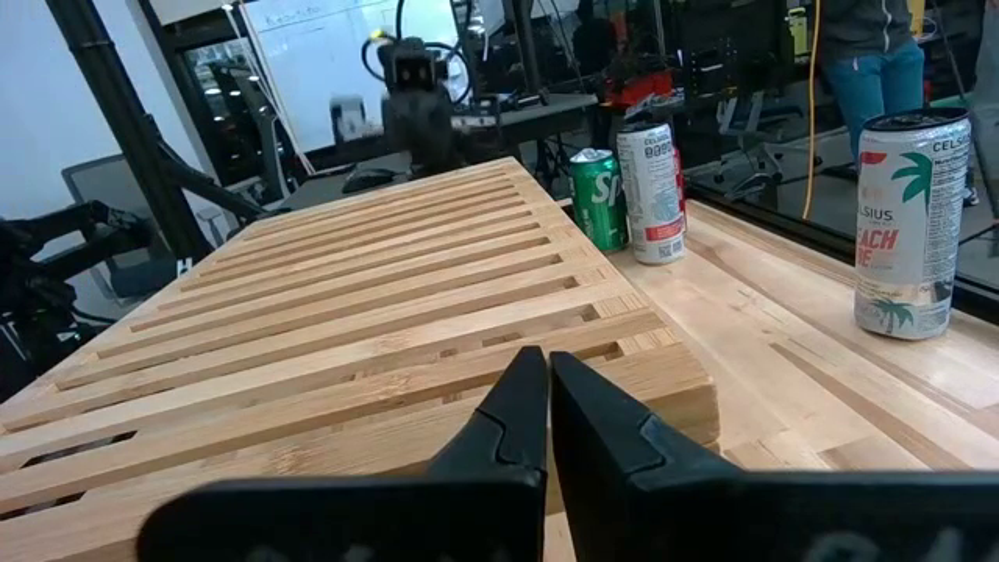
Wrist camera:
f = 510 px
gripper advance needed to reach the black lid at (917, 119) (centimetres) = 24.8
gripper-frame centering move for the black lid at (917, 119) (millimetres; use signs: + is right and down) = (255, -39)
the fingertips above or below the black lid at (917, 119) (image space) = below
